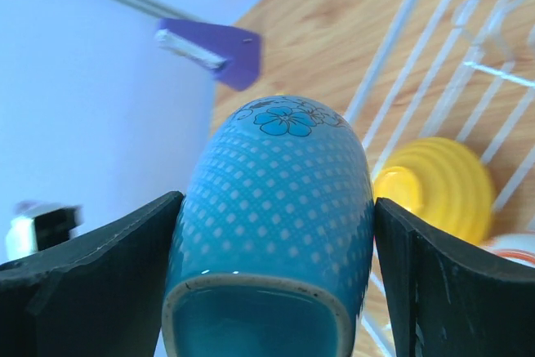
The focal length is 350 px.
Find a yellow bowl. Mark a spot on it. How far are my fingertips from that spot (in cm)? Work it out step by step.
Where the fingertips would meet: at (278, 201), depth ≈ 14.9 cm
Yellow bowl: at (434, 179), depth ≈ 29.1 cm
Forward = object depth - fingertip depth = 29.1 - 14.9 = 14.2 cm
Right of the fingertips ≈ 12.4 cm
Down from the fingertips ≈ -0.1 cm
Straight-line distance = √(forward² + right² + down²) = √(14.2² + 12.4² + (-0.1)²) = 18.9 cm
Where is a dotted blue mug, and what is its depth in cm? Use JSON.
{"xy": [274, 243], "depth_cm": 10.3}
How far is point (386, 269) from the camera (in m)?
0.13
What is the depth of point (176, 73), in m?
0.87
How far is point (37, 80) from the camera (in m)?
0.70
